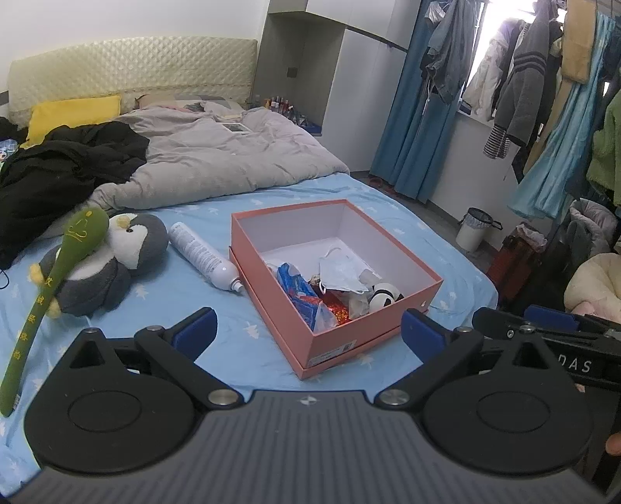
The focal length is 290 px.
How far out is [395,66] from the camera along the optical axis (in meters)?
2.036

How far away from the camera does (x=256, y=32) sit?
1.731m

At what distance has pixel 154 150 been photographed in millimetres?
896

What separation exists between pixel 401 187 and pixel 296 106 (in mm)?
1142

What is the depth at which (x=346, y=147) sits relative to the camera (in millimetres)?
2319

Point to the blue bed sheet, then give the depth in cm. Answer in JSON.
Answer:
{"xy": [233, 361], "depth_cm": 44.4}

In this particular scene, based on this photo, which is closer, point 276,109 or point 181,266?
point 181,266

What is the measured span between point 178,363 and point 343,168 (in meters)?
1.242

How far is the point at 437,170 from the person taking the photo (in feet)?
7.425

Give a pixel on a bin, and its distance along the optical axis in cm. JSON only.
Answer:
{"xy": [476, 229], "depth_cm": 194.9}

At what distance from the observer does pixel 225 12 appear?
1506 mm

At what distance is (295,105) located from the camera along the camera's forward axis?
2199mm

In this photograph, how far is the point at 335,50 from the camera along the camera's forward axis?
1727mm

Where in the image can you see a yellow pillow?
[74,113]

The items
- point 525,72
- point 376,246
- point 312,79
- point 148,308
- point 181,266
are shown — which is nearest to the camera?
point 148,308

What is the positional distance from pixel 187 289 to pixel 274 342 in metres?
0.206

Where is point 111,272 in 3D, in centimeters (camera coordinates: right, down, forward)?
(-37.5, 5.5, 45.6)

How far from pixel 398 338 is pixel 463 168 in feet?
6.879

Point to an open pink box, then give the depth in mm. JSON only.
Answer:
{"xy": [349, 341], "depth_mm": 443}

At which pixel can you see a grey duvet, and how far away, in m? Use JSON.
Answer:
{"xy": [217, 159], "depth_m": 0.840}

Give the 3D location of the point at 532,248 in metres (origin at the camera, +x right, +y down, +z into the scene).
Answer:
(1.310, 0.031, 1.344)

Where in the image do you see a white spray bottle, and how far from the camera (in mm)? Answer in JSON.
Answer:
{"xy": [204, 256], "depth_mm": 572}
